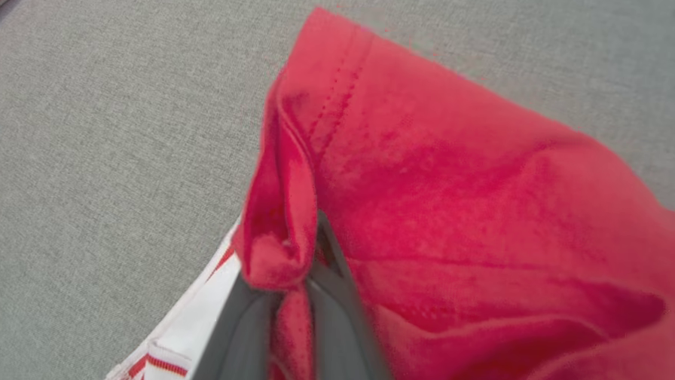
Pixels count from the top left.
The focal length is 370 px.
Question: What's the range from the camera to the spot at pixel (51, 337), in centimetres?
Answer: About 16.0 cm from the camera.

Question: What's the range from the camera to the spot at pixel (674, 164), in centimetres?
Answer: About 13.1 cm from the camera.

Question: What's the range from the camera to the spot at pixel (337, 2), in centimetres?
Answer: About 17.6 cm from the camera.

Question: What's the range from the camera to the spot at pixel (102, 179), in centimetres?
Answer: About 17.5 cm from the camera.

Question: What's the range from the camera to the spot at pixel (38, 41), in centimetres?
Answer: About 22.1 cm from the camera.

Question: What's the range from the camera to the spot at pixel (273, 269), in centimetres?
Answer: About 7.7 cm from the camera.

